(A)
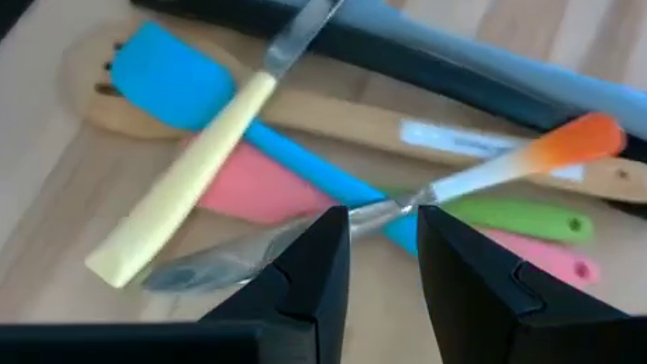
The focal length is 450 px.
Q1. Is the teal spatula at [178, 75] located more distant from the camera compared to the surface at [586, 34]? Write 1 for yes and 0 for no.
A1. 0

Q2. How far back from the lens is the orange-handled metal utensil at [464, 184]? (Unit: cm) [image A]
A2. 20.3 cm

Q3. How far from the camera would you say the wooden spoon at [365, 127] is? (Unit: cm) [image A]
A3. 21.5 cm

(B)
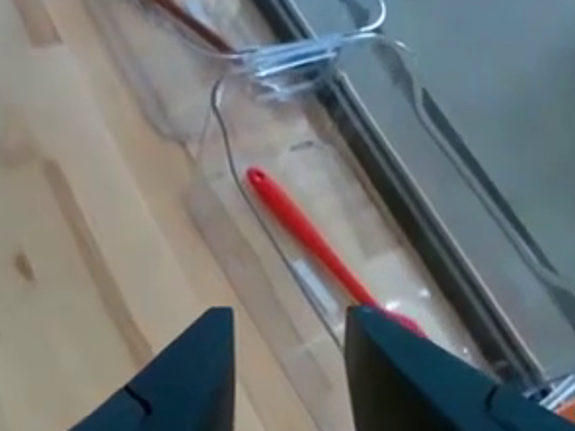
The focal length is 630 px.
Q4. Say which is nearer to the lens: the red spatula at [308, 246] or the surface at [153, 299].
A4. the surface at [153, 299]

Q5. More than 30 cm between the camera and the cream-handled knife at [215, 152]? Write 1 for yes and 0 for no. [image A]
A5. 0

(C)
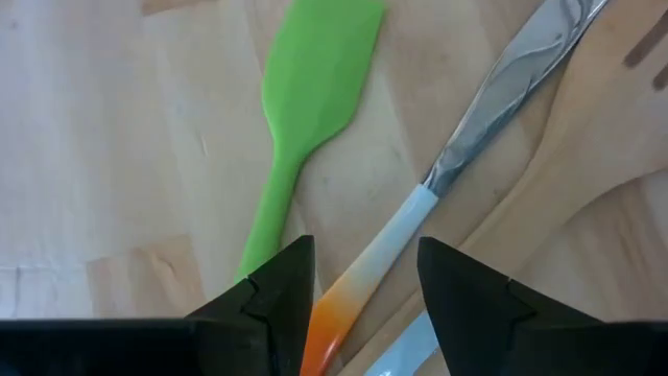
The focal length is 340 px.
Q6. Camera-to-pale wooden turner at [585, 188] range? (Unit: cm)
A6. 12.7 cm

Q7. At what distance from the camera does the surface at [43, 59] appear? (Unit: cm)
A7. 14.4 cm

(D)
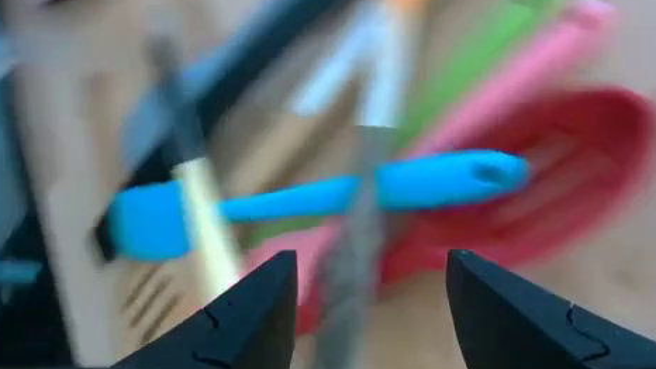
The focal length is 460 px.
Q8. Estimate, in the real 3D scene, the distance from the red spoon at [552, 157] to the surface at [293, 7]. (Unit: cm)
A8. 13.1 cm

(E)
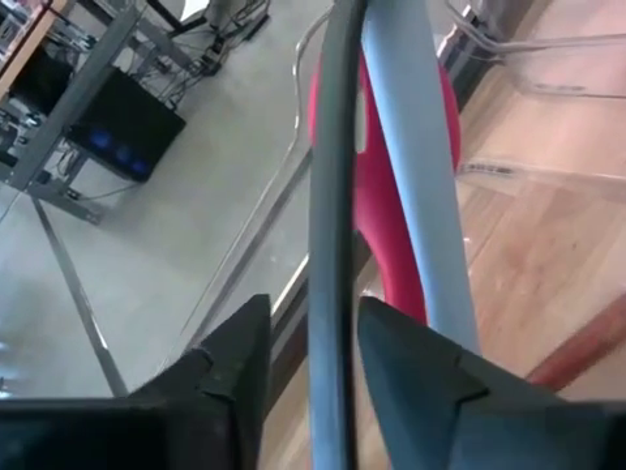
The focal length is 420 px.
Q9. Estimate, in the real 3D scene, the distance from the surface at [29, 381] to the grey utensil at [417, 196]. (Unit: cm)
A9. 272.2 cm

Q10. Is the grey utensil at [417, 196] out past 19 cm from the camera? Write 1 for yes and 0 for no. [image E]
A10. 0

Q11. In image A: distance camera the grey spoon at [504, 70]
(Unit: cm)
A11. 22.3 cm

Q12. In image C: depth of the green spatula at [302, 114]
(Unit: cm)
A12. 13.2 cm

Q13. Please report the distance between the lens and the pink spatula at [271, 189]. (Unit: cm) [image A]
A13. 20.3 cm

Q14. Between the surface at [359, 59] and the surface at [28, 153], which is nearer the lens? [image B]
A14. the surface at [28, 153]

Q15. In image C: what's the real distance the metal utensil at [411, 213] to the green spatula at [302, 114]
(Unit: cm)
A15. 5.6 cm

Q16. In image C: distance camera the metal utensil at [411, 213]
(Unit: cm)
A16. 12.9 cm

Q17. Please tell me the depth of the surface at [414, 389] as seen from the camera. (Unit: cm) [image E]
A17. 7.4 cm

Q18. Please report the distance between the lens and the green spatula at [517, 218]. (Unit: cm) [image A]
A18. 20.9 cm

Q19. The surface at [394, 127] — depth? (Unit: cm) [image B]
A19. 55.1 cm

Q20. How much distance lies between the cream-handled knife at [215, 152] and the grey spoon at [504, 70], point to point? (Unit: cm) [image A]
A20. 14.8 cm

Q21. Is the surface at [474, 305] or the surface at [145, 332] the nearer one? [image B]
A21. the surface at [145, 332]

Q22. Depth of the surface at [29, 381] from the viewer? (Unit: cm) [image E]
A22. 217.4 cm

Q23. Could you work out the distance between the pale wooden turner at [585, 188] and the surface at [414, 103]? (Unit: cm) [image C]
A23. 7.2 cm

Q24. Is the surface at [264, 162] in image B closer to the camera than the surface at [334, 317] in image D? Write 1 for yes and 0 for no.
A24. 0

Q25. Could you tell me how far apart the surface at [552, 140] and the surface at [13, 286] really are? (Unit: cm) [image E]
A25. 356.4 cm

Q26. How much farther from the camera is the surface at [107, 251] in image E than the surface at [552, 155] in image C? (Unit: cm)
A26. 217.2 cm

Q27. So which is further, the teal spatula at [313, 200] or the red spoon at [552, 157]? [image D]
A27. the teal spatula

